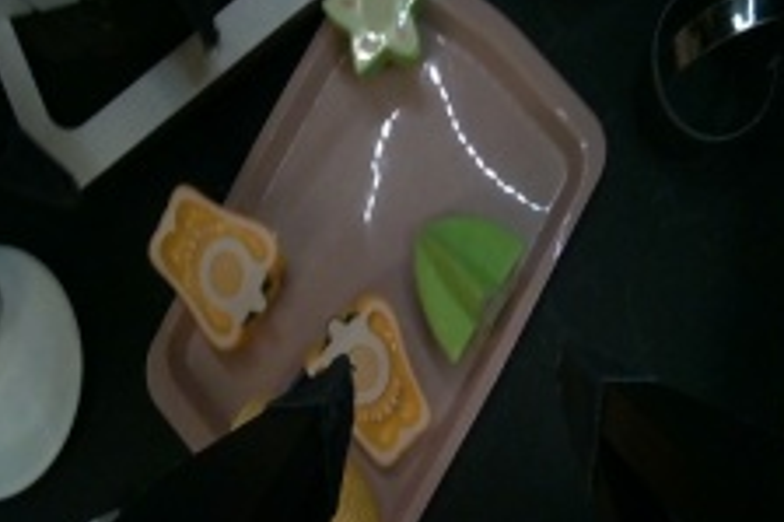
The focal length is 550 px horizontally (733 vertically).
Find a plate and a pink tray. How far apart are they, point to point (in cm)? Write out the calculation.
Plate: pixel (29, 369), depth ≈ 28.2 cm
Pink tray: pixel (348, 169), depth ≈ 28.1 cm
Difference across the image ≈ 18.2 cm
Depth difference = 28.2 − 28.1 = 0.1 cm
Total distance = √(difference across the image² + depth difference²) = √(18.2² + 0.1²) = 18.2 cm
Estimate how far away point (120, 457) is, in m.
0.284
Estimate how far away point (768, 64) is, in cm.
25.9
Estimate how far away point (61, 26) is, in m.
0.267
